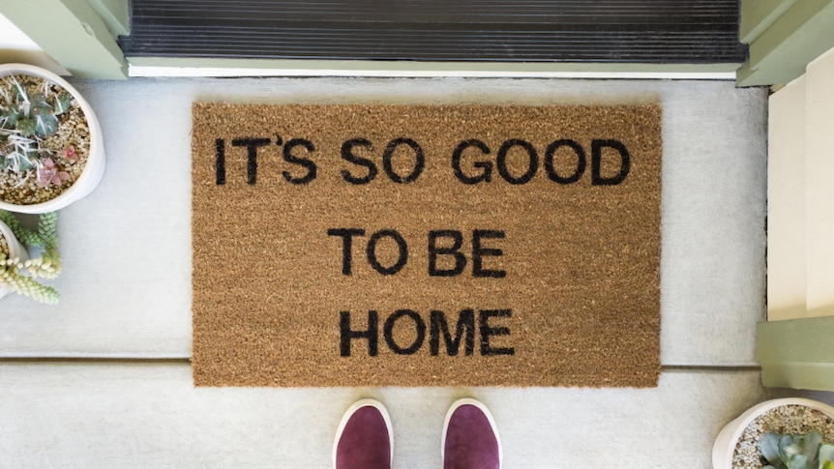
depth of the brown doormat at pixel (428, 247)
Tell me briefly. Around 46.3 inches.
depth of the point at (155, 294)
Tell me briefly. Around 46.6 inches.
depth of the point at (306, 264)
Tell me briefly. Around 46.2 inches.
